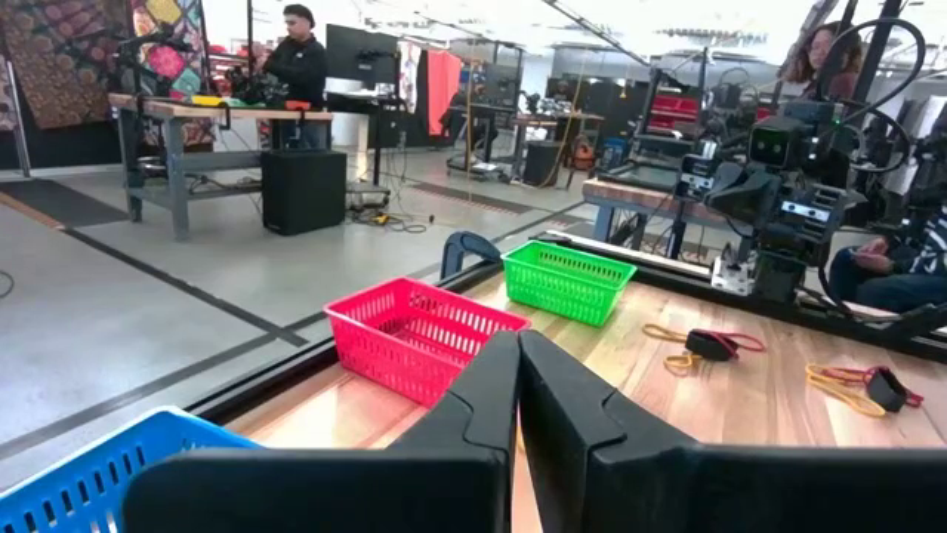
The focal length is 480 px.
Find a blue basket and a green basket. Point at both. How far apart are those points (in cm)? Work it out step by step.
Blue basket: at (67, 501), depth ≈ 22.5 cm
Green basket: at (567, 282), depth ≈ 56.9 cm
Difference across the image ≈ 31.6 cm
Depth difference = 56.9 - 22.5 = 34.4 cm
Total distance = √(difference across the image² + depth difference²) = √(31.6² + 34.4²) = 46.7 cm
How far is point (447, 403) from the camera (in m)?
0.070
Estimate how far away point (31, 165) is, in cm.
384.8
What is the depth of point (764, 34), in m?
4.182
